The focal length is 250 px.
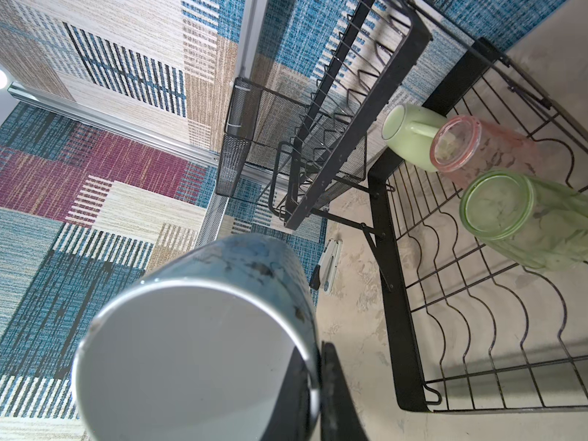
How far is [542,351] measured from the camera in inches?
9.32

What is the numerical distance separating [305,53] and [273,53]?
0.209ft

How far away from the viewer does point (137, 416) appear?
102 millimetres

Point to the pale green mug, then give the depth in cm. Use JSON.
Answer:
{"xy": [408, 137], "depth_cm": 36.7}

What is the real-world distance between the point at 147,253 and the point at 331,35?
69.6 cm

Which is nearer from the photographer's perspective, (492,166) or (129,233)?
(492,166)

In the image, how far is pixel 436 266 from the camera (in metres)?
0.387

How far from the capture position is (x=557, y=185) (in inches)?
8.13

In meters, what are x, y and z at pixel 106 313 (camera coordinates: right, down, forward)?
(-0.064, 0.030, 0.091)

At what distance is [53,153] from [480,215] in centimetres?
98.5

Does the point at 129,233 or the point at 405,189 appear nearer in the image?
the point at 405,189

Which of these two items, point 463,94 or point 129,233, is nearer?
point 463,94

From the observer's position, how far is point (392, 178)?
541mm

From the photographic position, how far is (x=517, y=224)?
19.6cm

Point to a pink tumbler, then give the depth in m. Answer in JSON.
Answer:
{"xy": [487, 150], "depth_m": 0.257}

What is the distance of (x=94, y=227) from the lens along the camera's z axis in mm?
715

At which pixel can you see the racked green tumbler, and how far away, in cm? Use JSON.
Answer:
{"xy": [533, 222], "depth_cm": 19.3}

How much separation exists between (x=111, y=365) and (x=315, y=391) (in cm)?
7.8

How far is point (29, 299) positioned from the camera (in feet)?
2.081

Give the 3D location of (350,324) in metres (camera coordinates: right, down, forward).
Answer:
(0.138, 0.232, 0.588)
